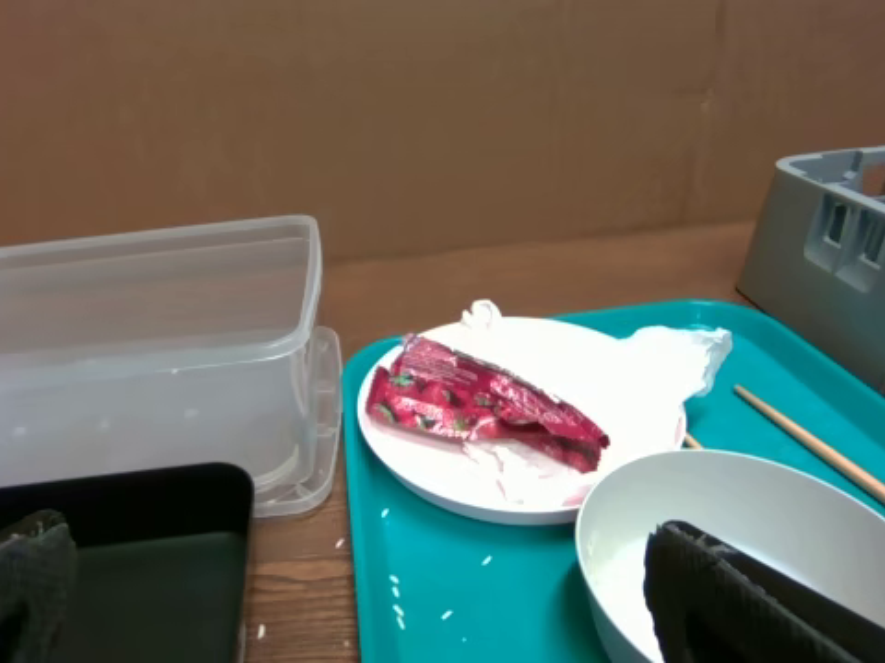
To aim the arm at the teal tray located at x=515, y=597, jog it 68 millimetres to the right and 150 millimetres down.
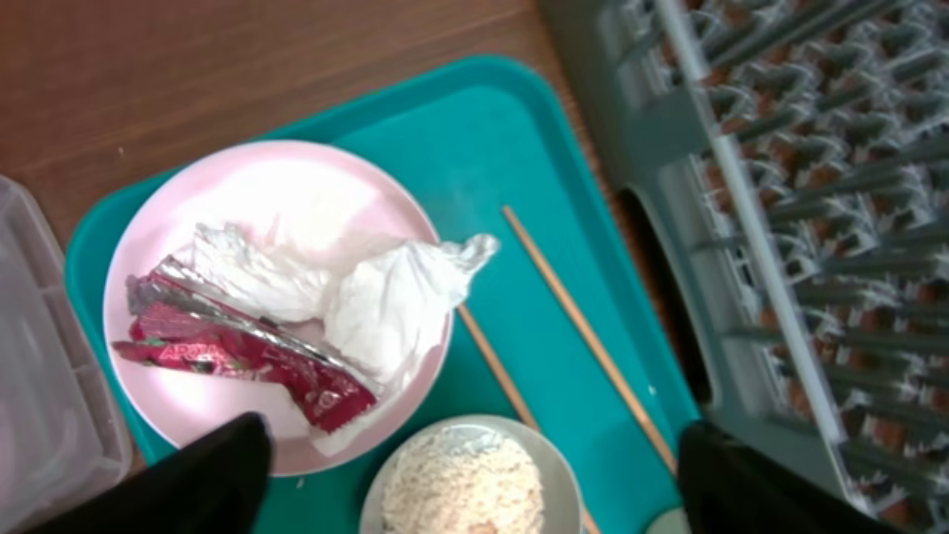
To aim the arm at the teal tray located at x=463, y=131, jog it 8 millimetres to the left and 16 millimetres up.
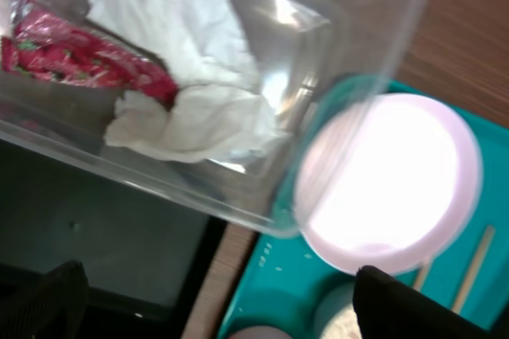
To aim the arm at the teal tray located at x=288, y=280, jog it 72 millimetres to the right and 185 millimetres down.
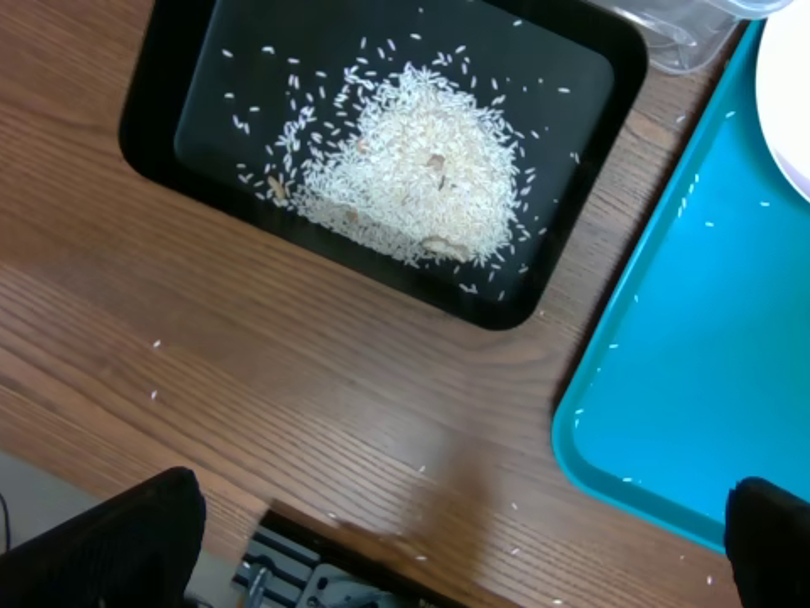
To aim the arm at the black tray located at x=576, y=48, jog it 65 millimetres to the right and 67 millimetres up.
